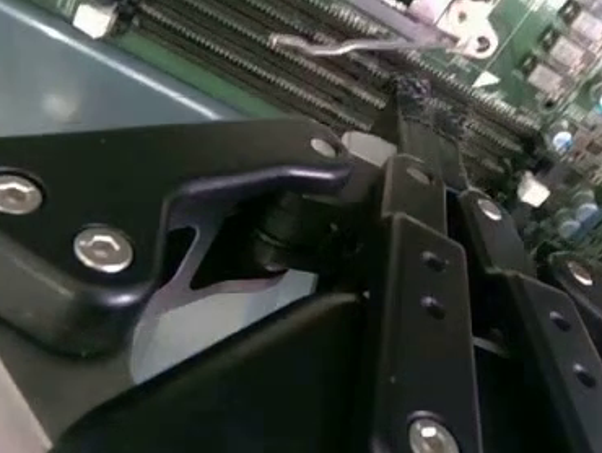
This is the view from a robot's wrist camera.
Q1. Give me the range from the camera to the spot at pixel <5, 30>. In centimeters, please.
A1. Roughly 20.3 centimeters from the viewpoint.

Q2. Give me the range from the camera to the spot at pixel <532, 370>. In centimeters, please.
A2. Roughly 8.3 centimeters from the viewpoint.

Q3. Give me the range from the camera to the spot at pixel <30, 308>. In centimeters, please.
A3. Roughly 7.2 centimeters from the viewpoint.

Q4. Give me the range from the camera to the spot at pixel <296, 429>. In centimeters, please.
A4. Roughly 6.8 centimeters from the viewpoint.

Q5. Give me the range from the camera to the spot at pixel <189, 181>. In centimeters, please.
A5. Roughly 9.0 centimeters from the viewpoint.

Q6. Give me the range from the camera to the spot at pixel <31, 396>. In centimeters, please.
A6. Roughly 6.9 centimeters from the viewpoint.

